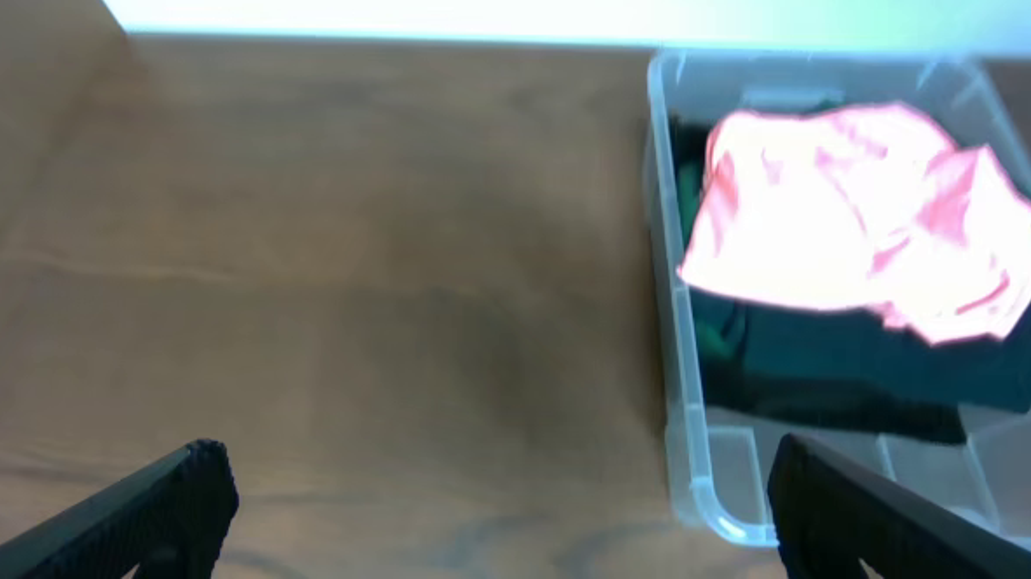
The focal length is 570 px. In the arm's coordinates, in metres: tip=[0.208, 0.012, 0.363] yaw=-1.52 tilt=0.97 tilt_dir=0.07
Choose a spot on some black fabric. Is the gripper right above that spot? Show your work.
Black fabric: pixel (829, 401)
Spot straight below the gripper: (494, 556)
Offset right in the picture ≈ 0.233 m
Offset up in the picture ≈ 0.094 m
Picture right, in the arm's axes = (cos(yaw), sin(yaw)) = (cos(-1.52), sin(-1.52)) = (0.051, -0.999)
Picture up, in the arm's axes = (-sin(yaw), cos(yaw)) = (0.999, 0.051)
Move = offset right × picture right + offset up × picture up = 0.233 × (0.051, -0.999) + 0.094 × (0.999, 0.051) = (0.106, -0.228) m
New position = tip + move = (0.208, 0.012) + (0.106, -0.228) = (0.314, -0.216) m
Length of the move = √(0.106² + (-0.228)²) = 0.251 m
Lined up (within 0.02 m)? 0.251 ≥ 0.02, so no
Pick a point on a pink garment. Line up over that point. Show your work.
Pink garment: pixel (860, 215)
Spot straight below the gripper: (494, 556)
Offset right in the picture ≈ 0.221 m
Offset up in the picture ≈ 0.179 m
Picture right, in the arm's axes = (cos(yaw), sin(yaw)) = (cos(-1.52), sin(-1.52)) = (0.051, -0.999)
Picture up, in the arm's axes = (-sin(yaw), cos(yaw)) = (0.999, 0.051)
Move = offset right × picture right + offset up × picture up = 0.221 × (0.051, -0.999) + 0.179 × (0.999, 0.051) = (0.190, -0.212) m
New position = tip + move = (0.208, 0.012) + (0.190, -0.212) = (0.398, -0.200) m
Length of the move = √(0.190² + (-0.212)²) = 0.285 m
Lined up before moving (within 0.02 m)? 0.285 ≥ 0.02, so no
